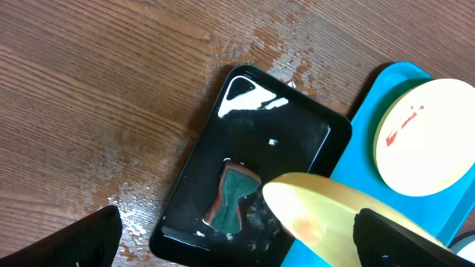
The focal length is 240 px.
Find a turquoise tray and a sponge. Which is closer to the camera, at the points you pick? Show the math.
Turquoise tray: at (439, 211), depth ≈ 42.8 cm
Sponge: at (240, 182), depth ≈ 31.9 cm
Depths: 31.9 < 42.8
Closer to the camera: sponge
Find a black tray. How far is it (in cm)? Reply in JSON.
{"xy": [272, 132], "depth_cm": 34.3}
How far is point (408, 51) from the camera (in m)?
0.361
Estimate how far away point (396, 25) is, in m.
0.349
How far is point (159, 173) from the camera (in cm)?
32.7
